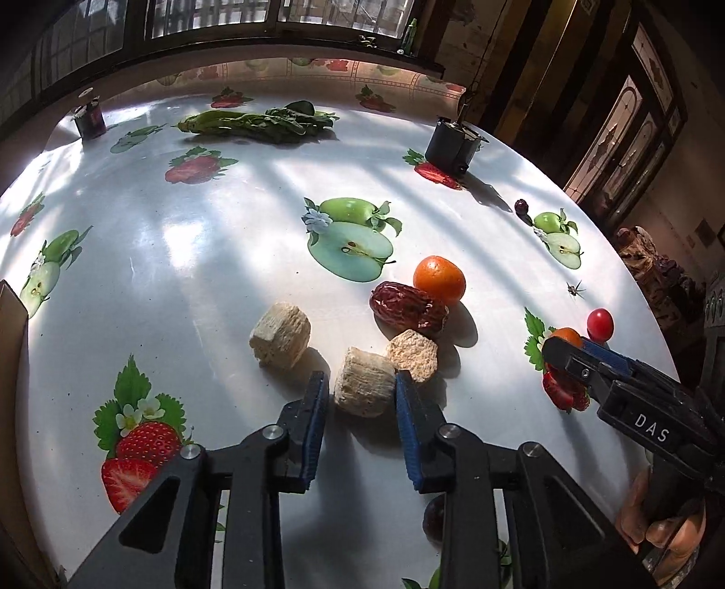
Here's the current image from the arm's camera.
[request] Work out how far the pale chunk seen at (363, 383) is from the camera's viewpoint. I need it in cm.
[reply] That's 10.7 cm.
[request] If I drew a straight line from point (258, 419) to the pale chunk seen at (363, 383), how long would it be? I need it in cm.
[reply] I get 5.2 cm.
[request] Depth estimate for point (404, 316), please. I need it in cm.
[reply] Somewhere near 14.1 cm.
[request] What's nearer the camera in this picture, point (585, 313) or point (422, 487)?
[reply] That's point (422, 487).
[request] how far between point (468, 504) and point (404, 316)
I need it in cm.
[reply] My estimate is 10.1 cm.
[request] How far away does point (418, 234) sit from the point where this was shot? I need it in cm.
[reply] 21.2 cm or so.
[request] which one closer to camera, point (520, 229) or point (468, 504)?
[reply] Pretty sure it's point (468, 504).
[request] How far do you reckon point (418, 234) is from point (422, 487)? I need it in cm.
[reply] Around 18.4 cm.
